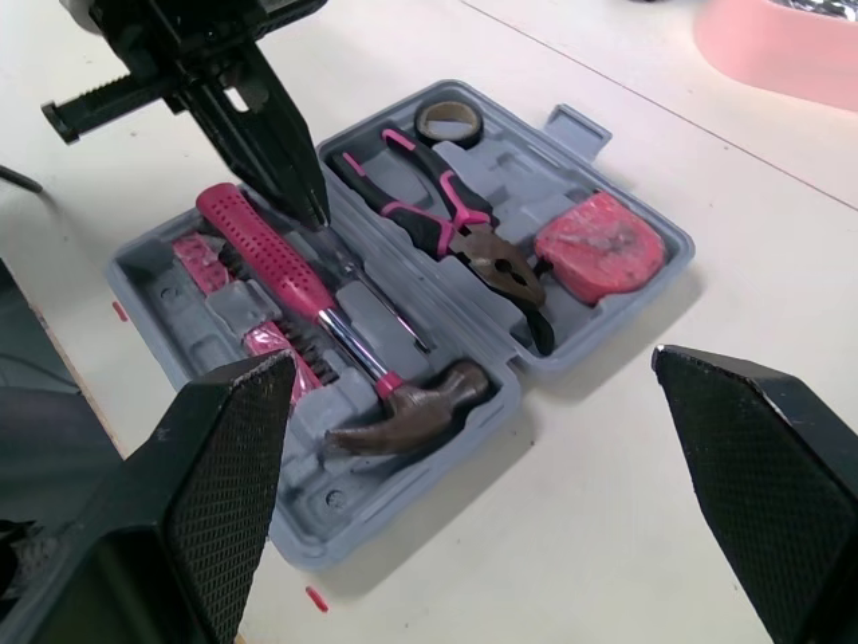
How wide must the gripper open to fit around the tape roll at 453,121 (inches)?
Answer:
About 1.7 in, judging by the image.
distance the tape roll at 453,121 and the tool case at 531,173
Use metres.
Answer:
About 0.071 m apart.
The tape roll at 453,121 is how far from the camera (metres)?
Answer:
Approximately 0.344 m.
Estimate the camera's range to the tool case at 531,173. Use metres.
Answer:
Approximately 0.311 m.
